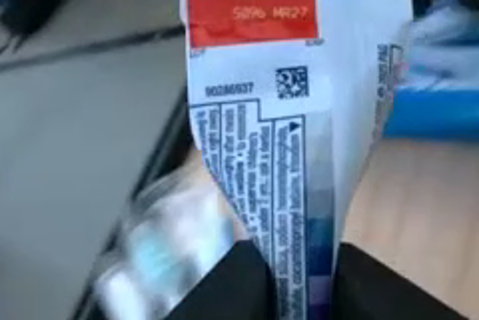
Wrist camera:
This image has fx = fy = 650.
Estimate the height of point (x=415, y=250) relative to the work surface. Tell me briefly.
It's 0.0 inches up.
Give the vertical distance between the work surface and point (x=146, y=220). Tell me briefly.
Its height is 3.3 inches.
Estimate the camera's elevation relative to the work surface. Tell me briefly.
The camera is at 10.4 inches.
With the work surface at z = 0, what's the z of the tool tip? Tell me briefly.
The tips are 7.2 inches up.
